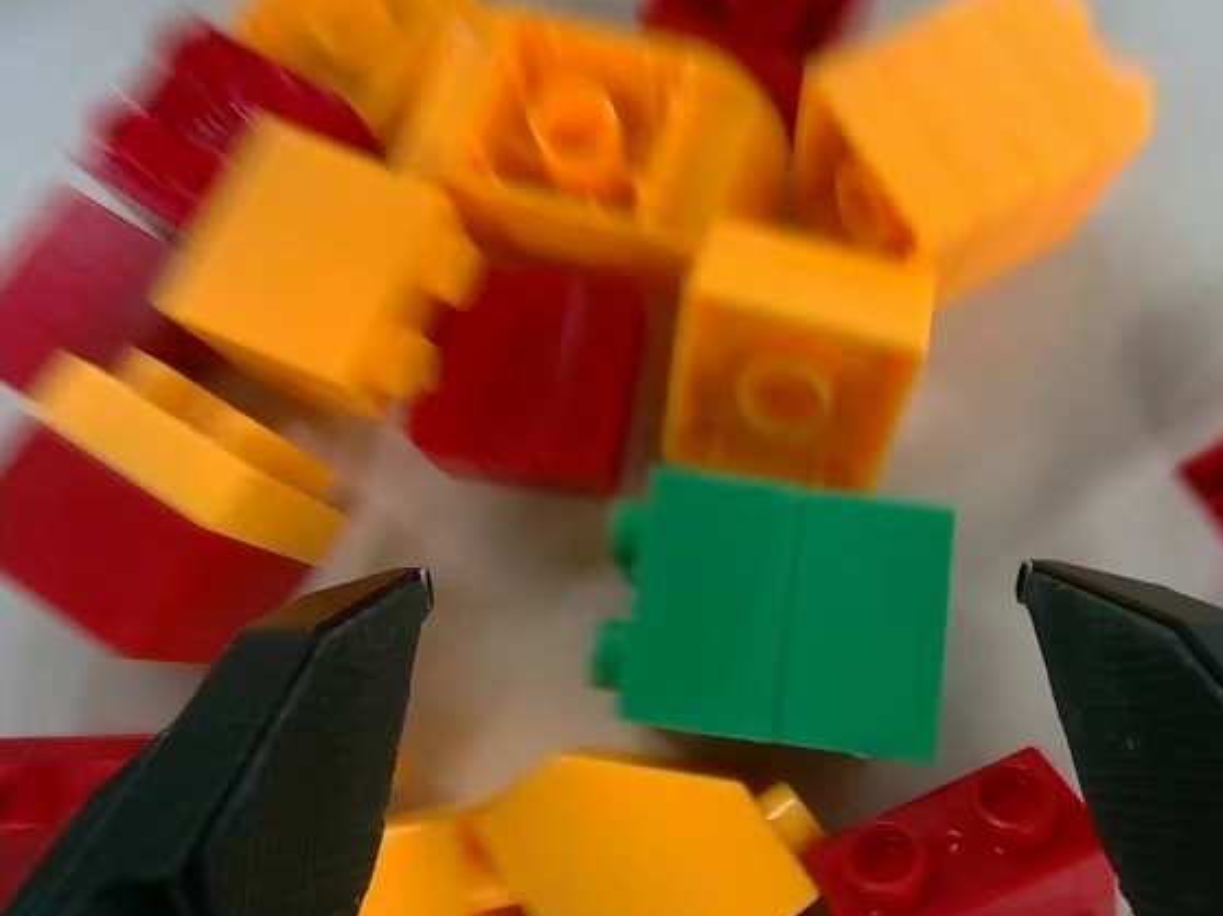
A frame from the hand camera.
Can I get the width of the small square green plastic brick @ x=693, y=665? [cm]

~1.8 centimetres.

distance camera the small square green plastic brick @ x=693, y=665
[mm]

~100 millimetres.

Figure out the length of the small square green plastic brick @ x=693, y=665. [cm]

~3.0 centimetres.

